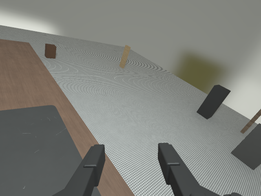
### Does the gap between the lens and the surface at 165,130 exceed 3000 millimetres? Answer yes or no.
no

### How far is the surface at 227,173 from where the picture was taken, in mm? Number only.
1691

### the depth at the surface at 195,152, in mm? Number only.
1831

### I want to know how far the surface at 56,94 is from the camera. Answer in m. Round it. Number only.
0.65

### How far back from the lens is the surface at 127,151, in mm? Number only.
1491

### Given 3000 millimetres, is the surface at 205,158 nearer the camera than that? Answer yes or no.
yes

